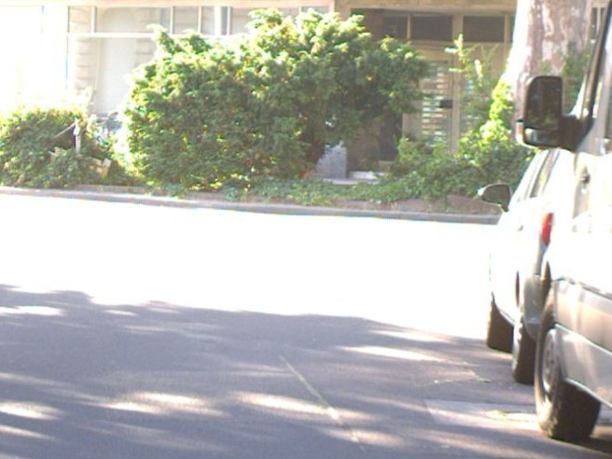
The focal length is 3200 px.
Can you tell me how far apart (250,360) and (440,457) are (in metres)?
5.02

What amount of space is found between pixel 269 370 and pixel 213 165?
25.2 m

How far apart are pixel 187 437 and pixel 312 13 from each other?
100 ft

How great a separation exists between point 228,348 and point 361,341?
4.82ft

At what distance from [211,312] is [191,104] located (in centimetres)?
2130

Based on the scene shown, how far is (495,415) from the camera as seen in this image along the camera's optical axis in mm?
15984

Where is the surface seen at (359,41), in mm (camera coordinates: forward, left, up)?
(43959, -732, 2572)

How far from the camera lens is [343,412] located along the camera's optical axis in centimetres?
1574

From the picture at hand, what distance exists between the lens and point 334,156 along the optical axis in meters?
43.8

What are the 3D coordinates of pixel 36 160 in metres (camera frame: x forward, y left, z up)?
(46.30, 3.91, 0.98)

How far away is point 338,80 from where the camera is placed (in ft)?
138

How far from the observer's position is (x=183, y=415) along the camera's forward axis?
15449 mm

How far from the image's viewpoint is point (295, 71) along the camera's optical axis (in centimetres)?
4194

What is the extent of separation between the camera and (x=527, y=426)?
1553 cm

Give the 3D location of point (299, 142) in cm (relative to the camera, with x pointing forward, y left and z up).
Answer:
(4221, 9, 114)

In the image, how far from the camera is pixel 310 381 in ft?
57.2

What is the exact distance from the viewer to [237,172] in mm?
43214
